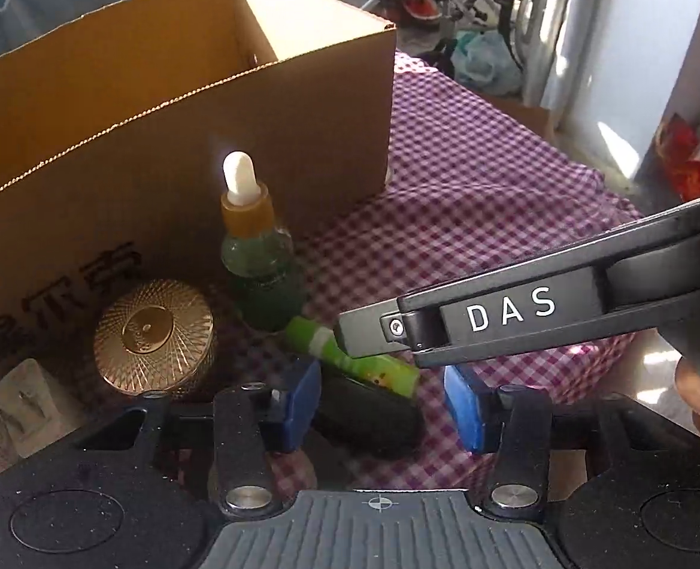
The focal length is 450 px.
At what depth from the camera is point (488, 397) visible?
99 millimetres

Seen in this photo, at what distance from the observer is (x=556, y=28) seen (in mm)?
893

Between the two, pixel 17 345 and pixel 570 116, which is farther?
pixel 570 116

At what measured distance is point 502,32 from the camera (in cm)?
106.2

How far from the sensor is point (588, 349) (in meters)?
0.198

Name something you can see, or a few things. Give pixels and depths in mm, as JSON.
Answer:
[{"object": "gold-lidded jar", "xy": [154, 338], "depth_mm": 163}, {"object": "purple checked cloth", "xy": [489, 203], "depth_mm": 255}, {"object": "open cardboard box", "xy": [154, 131], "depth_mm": 151}, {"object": "green dropper bottle", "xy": [255, 257], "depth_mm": 173}, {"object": "small white box", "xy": [31, 406], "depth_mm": 139}]

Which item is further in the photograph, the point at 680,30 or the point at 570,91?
the point at 570,91

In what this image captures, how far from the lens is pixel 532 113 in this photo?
39.14 inches

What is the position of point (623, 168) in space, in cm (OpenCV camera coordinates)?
(68.2, -28.8, 95.0)

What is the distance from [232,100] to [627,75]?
1.028 metres

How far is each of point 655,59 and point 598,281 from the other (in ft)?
3.351

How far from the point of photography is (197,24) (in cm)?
29.8

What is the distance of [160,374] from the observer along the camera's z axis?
6.08 inches

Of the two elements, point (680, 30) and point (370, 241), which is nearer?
point (370, 241)

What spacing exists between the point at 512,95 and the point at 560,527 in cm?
131.6

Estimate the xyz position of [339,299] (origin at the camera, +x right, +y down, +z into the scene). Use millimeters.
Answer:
(-5, 7, 223)

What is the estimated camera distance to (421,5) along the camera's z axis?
4.572ft

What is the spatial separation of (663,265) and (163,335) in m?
0.163
